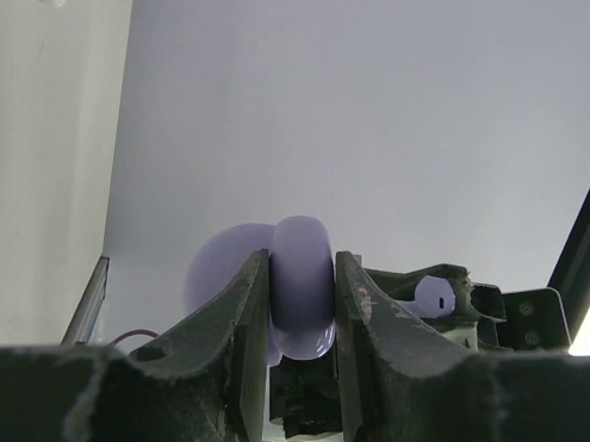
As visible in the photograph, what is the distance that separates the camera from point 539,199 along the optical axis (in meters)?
0.923

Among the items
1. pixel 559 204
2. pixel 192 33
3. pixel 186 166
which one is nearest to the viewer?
pixel 192 33

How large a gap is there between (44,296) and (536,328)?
0.382 meters

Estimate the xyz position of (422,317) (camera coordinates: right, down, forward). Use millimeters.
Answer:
(48, 36, 174)

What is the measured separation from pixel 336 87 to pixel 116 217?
1.386ft

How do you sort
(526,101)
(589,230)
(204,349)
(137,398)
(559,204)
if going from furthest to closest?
1. (589,230)
2. (559,204)
3. (526,101)
4. (204,349)
5. (137,398)

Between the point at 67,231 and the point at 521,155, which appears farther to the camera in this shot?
the point at 521,155

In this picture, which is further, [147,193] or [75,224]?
[147,193]

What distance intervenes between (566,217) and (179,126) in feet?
2.618

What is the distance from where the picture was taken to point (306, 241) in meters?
0.146

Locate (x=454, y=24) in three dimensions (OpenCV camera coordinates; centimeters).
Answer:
(26.9, -33.1, 75.5)

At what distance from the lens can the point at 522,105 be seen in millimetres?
836

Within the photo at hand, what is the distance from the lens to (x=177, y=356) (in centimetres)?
7.2

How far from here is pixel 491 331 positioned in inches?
10.82

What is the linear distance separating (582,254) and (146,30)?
226.1cm

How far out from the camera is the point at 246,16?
0.691 metres

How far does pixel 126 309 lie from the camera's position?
842mm

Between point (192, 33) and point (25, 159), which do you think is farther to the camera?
point (192, 33)

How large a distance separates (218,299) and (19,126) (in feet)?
0.758

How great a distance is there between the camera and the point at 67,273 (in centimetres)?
48.9

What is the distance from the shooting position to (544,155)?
88.7 centimetres

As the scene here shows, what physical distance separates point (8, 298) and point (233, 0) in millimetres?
541

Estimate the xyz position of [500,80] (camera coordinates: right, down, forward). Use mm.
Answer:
(369, -253, 808)
